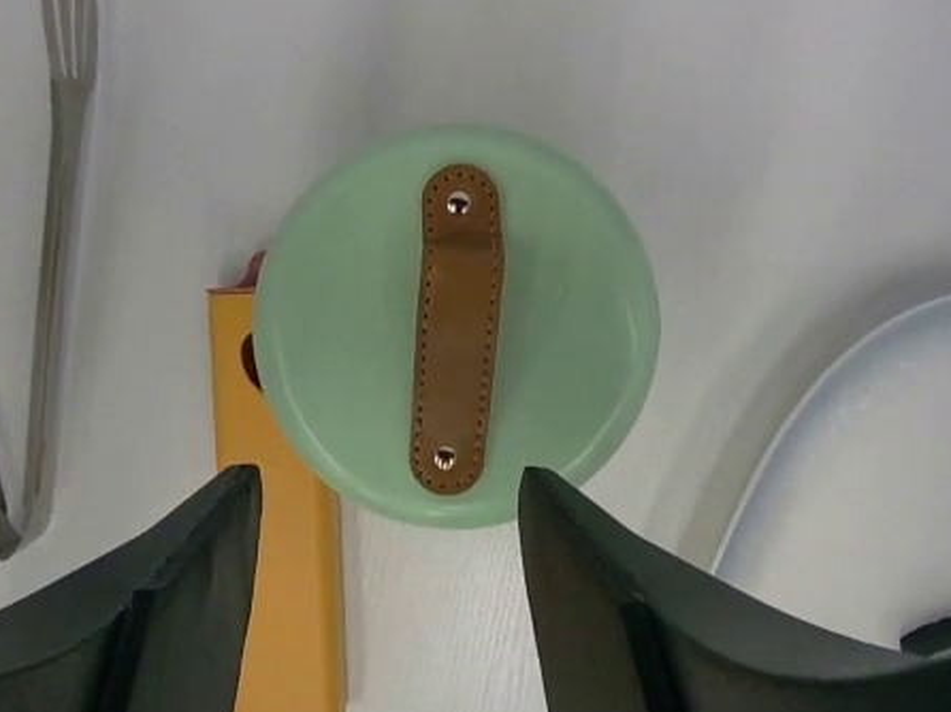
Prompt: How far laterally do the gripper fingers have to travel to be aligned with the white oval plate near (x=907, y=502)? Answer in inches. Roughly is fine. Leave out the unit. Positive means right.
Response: 9

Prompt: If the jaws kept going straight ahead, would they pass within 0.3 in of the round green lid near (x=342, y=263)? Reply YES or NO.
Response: NO.

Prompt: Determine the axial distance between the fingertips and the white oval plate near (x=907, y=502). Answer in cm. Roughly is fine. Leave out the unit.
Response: 10

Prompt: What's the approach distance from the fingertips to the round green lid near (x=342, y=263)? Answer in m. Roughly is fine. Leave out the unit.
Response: 0.08

